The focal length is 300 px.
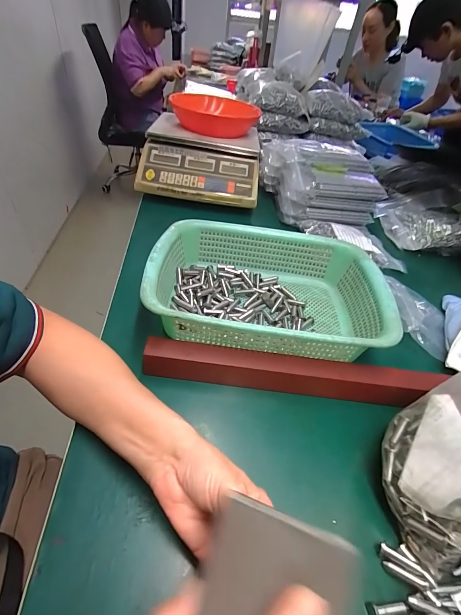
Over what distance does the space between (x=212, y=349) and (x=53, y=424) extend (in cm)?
32.1

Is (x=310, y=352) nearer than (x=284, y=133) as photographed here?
Yes

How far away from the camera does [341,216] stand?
649 mm

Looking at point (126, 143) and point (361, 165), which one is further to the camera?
point (126, 143)

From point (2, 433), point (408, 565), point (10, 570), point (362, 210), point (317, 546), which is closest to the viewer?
point (317, 546)

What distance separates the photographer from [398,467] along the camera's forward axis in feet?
0.872

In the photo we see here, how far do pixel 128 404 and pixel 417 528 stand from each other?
0.842 ft

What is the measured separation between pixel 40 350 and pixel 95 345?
48mm

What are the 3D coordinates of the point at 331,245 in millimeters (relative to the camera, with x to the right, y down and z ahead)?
(153, -93, 460)

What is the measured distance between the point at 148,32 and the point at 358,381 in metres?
1.834

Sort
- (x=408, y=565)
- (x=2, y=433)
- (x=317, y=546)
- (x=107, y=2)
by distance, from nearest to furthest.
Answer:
(x=317, y=546) < (x=408, y=565) < (x=2, y=433) < (x=107, y=2)

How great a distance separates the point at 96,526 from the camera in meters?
0.225

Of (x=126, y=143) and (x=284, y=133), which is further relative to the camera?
(x=126, y=143)

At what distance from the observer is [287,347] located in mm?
341

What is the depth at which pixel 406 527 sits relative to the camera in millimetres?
248

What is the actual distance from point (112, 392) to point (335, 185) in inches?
22.54

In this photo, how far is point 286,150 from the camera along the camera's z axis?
0.639 m

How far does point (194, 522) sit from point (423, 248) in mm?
653

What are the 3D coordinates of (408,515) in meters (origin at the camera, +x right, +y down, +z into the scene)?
(0.146, 0.170, 0.247)

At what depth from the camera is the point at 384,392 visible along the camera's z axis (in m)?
0.337

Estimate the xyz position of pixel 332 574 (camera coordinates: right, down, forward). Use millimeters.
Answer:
(48, 126, 141)

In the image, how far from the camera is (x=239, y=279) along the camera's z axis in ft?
1.543

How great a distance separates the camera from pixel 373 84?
70.93 inches
